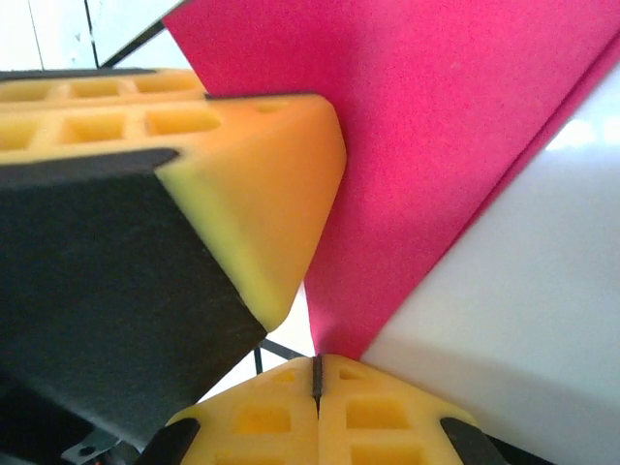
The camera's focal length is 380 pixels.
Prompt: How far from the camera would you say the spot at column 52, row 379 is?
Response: 5.0 centimeters

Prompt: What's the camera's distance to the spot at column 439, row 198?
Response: 6.5 centimeters

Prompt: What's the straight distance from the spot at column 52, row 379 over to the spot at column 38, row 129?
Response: 3.3 centimeters

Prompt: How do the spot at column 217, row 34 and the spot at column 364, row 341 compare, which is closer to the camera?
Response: the spot at column 217, row 34

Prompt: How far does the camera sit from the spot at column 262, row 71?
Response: 6.3 centimeters

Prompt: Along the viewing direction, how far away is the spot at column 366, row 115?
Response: 6.9 centimeters

